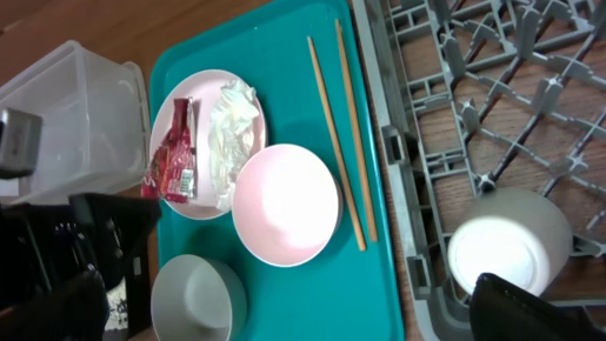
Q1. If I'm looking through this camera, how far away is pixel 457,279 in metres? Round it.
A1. 0.25 m.

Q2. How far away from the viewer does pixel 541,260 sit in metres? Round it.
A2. 0.23 m.

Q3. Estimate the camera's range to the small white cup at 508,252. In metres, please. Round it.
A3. 0.23 m.

